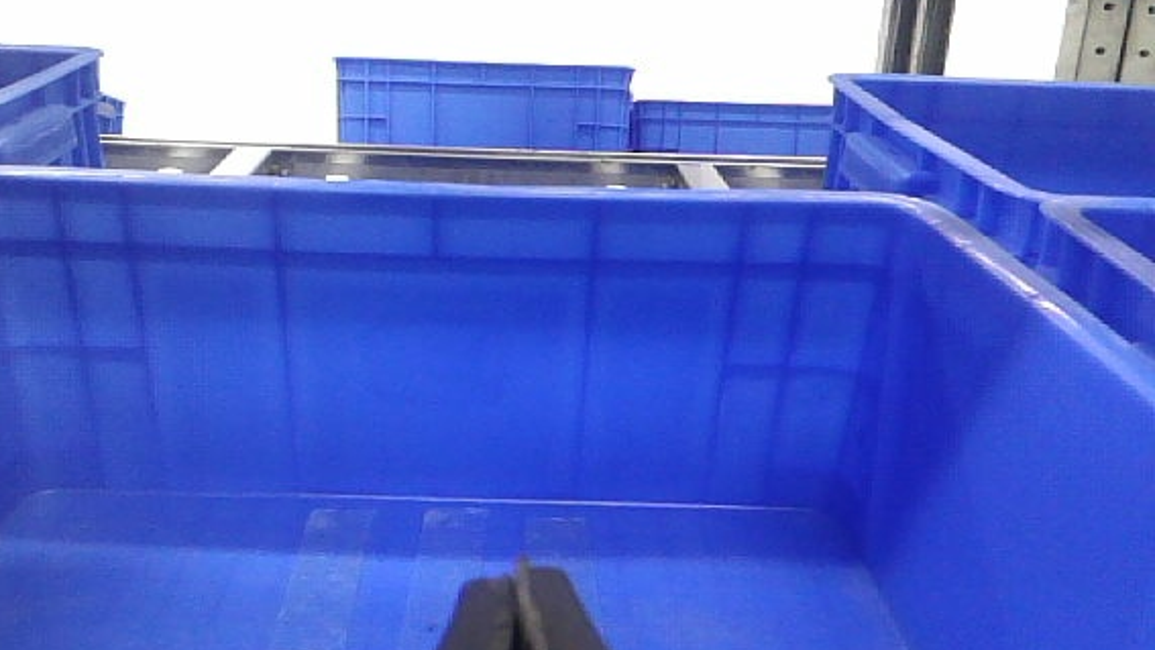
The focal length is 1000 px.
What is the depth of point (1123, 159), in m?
0.745
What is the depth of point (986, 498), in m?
0.360
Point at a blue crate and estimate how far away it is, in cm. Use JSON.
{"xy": [396, 102], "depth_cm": 146.5}
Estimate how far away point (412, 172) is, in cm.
111.5
